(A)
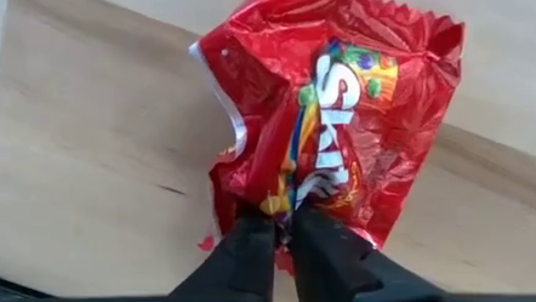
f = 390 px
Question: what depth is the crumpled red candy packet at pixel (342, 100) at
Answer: about 7.8 cm

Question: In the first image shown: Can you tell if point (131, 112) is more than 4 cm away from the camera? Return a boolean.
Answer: true

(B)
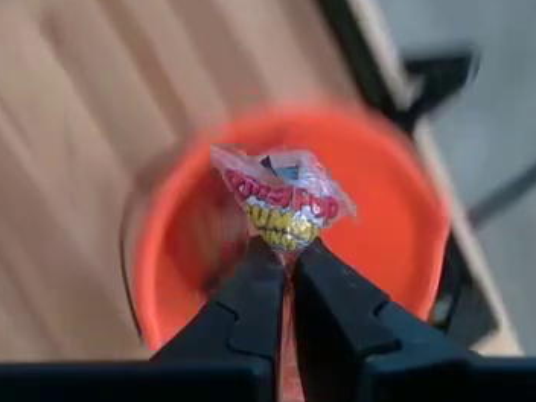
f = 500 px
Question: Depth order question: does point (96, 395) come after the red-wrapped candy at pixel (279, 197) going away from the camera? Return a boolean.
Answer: false

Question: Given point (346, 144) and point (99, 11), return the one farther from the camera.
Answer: point (99, 11)

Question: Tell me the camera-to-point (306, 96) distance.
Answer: about 37.9 cm

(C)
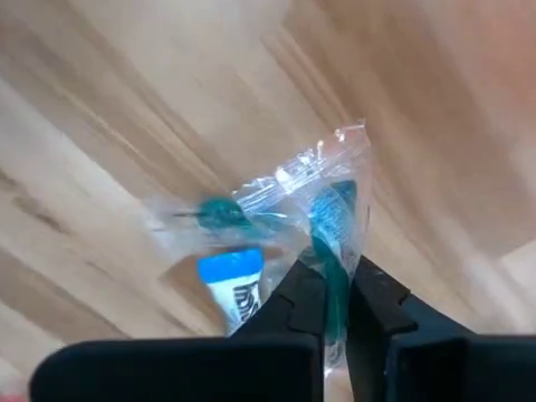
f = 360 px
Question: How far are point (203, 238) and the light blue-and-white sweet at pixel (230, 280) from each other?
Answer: about 3.2 cm

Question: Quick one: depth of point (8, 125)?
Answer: about 19.4 cm

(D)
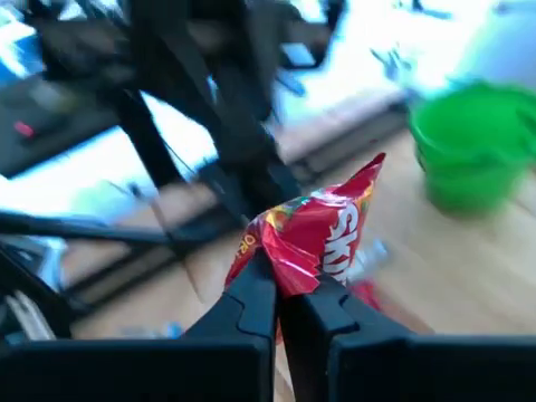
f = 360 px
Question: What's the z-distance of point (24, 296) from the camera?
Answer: about 45.3 cm

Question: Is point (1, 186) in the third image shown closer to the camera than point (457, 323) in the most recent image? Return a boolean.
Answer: true

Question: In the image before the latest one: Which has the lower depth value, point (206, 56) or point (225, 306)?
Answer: point (206, 56)

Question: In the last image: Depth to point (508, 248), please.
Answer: about 48.9 cm

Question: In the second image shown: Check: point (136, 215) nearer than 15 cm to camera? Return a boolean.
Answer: false

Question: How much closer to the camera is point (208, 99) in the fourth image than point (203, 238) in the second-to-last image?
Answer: 4.6 cm

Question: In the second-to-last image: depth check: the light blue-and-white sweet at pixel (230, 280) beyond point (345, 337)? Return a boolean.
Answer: true

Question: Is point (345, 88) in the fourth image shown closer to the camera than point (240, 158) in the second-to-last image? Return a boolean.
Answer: false

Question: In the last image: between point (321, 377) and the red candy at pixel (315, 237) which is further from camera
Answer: the red candy at pixel (315, 237)

